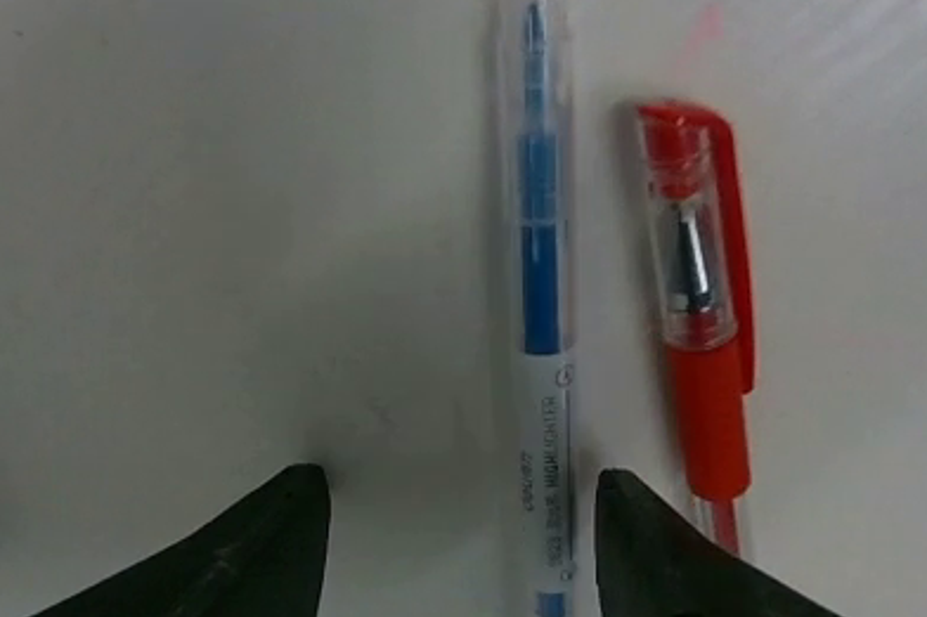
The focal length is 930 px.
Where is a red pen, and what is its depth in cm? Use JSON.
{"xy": [684, 135], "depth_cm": 11.4}
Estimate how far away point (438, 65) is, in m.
0.114
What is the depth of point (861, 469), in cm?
15.7
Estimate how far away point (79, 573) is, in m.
0.158
